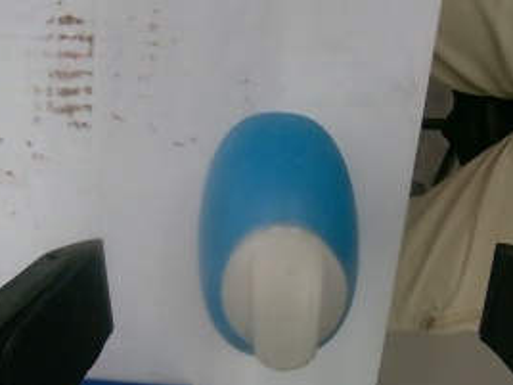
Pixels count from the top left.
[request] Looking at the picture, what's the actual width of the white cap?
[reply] Somewhere near 3.3 centimeters.
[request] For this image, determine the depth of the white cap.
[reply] Close to 10.1 centimeters.
